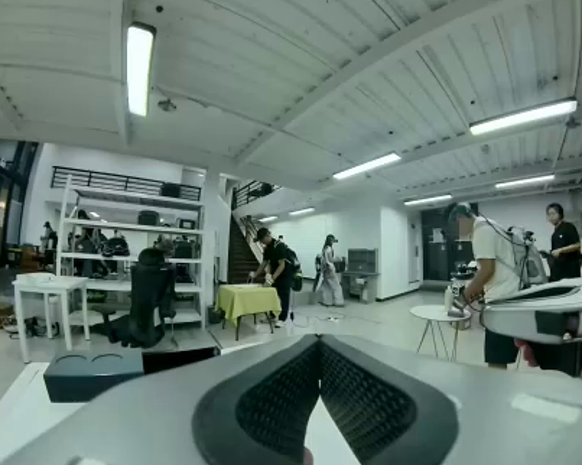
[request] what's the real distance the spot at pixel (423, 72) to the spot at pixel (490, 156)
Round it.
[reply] 2.6 meters.
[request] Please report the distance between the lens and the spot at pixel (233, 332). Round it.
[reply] 3.0 meters.
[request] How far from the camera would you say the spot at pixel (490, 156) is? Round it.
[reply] 2.9 meters.
